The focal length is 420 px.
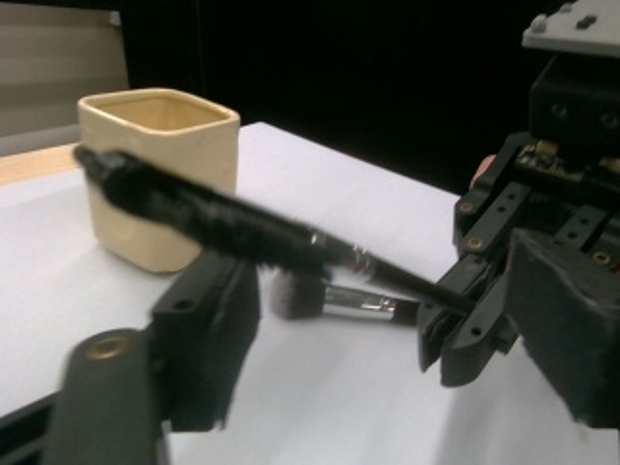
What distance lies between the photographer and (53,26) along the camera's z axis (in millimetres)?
1373

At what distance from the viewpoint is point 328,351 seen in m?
0.270

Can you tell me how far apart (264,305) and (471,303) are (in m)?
0.186

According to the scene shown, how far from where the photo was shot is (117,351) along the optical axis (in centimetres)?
6.6

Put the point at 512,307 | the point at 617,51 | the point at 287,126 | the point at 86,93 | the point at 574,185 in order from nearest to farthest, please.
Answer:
the point at 512,307
the point at 617,51
the point at 574,185
the point at 287,126
the point at 86,93

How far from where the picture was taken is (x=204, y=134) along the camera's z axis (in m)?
0.272

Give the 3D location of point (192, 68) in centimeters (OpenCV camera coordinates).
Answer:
(-31.7, -44.6, 117.3)

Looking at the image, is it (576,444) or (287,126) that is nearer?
(576,444)

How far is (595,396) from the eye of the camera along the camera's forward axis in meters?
0.068

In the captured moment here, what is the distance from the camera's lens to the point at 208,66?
3.765ft

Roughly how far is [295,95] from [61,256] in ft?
2.656

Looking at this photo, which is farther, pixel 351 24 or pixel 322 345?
pixel 351 24

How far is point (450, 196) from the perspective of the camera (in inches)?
20.14

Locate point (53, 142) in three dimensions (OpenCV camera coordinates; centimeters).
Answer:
(-87.7, -30.9, 150.9)

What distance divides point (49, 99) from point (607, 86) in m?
1.652

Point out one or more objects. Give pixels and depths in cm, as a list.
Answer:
- brush [223,219]: 6.6 cm

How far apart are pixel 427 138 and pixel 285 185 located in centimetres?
53.3

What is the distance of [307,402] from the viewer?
0.776ft
